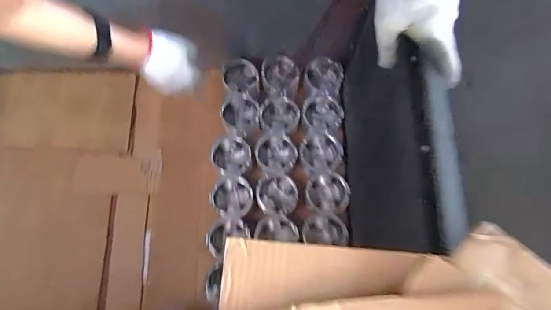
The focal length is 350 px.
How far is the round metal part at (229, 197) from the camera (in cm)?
79.9
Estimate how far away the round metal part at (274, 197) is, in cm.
80.2
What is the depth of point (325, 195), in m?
0.768
